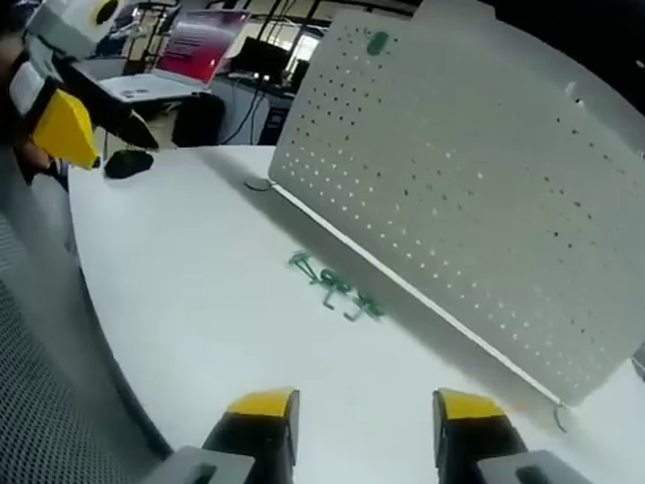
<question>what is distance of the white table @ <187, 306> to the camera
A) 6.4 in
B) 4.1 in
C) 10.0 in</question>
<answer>C) 10.0 in</answer>
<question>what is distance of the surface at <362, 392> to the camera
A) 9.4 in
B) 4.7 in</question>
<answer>A) 9.4 in</answer>
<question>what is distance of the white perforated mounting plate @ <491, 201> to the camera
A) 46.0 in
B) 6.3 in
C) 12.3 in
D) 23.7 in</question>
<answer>C) 12.3 in</answer>
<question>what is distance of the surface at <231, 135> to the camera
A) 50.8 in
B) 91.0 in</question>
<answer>B) 91.0 in</answer>
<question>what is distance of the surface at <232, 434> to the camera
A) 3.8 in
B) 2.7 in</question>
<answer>B) 2.7 in</answer>
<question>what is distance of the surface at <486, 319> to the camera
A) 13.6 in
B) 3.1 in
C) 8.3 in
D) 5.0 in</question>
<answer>A) 13.6 in</answer>
